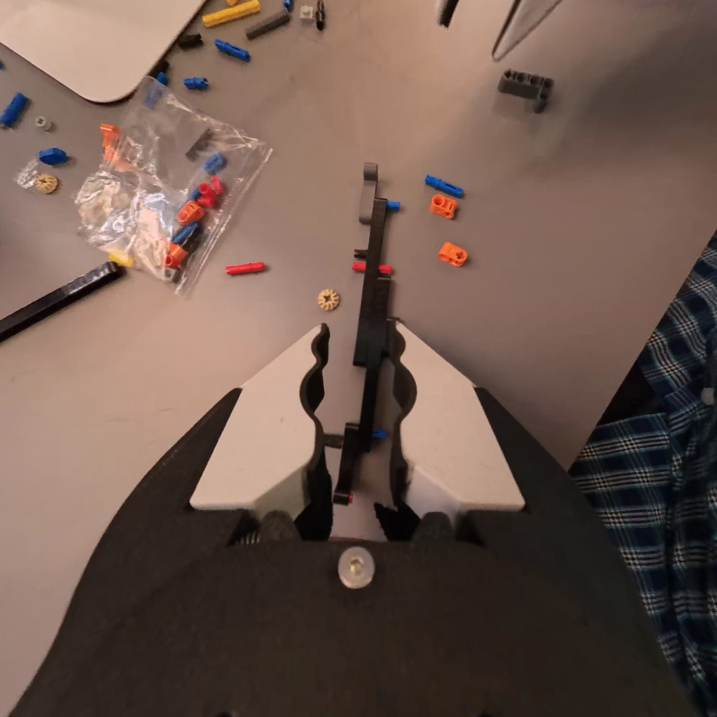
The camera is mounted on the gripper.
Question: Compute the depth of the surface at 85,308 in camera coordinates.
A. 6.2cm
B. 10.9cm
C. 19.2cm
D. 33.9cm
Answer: C.

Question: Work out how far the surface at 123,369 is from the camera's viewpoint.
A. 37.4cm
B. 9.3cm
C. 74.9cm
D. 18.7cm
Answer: D.

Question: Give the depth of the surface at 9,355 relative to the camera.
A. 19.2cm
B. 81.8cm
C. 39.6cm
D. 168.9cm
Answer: A.

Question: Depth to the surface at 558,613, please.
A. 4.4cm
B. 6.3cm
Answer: A.

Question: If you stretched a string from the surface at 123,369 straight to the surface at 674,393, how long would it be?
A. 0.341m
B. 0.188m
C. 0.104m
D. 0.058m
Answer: A.

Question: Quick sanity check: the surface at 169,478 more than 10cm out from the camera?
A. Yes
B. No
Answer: B.

